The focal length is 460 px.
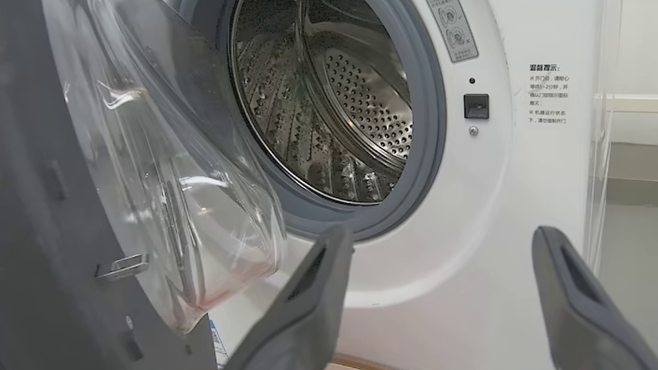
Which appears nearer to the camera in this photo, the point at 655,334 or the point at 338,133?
the point at 655,334

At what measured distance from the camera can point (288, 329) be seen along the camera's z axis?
81 mm

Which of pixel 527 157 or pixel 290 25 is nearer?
pixel 527 157

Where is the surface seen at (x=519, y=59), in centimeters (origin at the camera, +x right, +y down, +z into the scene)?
(14.5, -9.8, 33.4)

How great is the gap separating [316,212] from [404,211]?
0.145 metres

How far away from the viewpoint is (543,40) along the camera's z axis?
31.9 centimetres

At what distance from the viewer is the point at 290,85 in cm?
88.9

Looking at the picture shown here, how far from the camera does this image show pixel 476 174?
1.352 feet

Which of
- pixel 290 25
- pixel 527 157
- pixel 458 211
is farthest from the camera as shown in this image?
pixel 290 25

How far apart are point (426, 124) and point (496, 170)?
3.06 inches

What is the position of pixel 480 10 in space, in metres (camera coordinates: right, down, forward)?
(0.119, -0.140, 0.352)

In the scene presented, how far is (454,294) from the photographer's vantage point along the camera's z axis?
1.512 ft

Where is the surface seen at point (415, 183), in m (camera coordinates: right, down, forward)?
(0.085, -0.002, 0.452)

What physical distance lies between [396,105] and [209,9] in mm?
389

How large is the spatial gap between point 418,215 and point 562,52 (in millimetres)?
220

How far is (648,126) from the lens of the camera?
3.694 feet

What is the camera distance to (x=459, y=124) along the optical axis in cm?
40.4

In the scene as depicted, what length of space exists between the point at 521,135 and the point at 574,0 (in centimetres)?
10.8

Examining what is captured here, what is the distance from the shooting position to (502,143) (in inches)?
15.13

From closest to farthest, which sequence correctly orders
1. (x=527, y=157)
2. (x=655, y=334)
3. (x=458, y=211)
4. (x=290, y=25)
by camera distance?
(x=527, y=157) < (x=458, y=211) < (x=655, y=334) < (x=290, y=25)

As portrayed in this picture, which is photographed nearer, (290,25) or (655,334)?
(655,334)

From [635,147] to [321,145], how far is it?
0.942 m

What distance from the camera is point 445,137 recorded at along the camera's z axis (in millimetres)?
420
